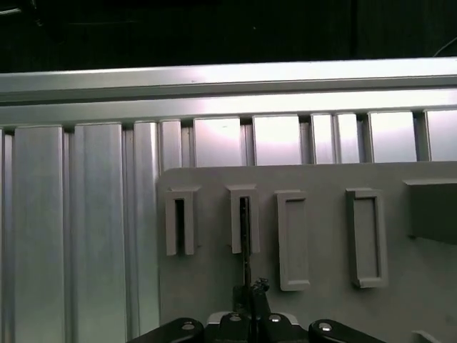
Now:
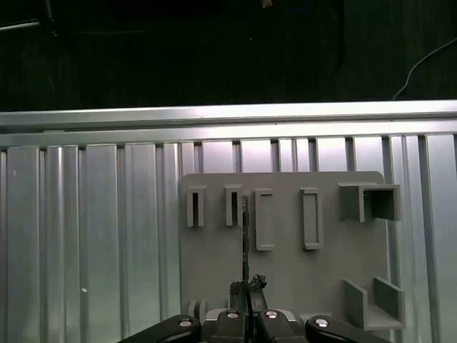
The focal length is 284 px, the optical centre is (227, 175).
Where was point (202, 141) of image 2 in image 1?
[194, 118]
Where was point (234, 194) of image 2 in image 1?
[244, 199]
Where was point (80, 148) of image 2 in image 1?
[7, 133]
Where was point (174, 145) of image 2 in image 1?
[151, 125]
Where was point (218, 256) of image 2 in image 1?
[219, 298]
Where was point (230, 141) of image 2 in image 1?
[238, 118]
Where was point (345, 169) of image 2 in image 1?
[414, 159]
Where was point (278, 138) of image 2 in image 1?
[311, 114]
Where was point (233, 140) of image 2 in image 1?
[242, 117]
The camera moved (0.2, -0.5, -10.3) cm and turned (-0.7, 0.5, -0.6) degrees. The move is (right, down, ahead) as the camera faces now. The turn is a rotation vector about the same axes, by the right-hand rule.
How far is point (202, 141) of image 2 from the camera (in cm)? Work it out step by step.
Match in image 1: (194, 118)
Lens distortion: small
Corrected for the turn = (194, 118) rotated by (0.7, -0.5, 0.6) degrees = (192, 114)
Shift in y = 114 - 141 = -27 px
Pixels from centre = 114 - 175 = -61 px
Depth = (focal length × move down - pixels from centre × move ahead) / shift = (284 × (-0.5) - (-61) × (-10.3)) / (-27) = (-142 - 628.3) / (-27) = -770.3 / (-27) = 28.5 cm
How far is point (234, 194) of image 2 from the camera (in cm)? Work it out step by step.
Match in image 1: (244, 199)
Lens distortion: small
Corrected for the turn = (244, 199) rotated by (0.7, -0.5, 0.6) degrees = (241, 196)
Shift in x = 241 - 234 = 7 px, too small to triangulate
Depth by eye ≈ 27.0 cm
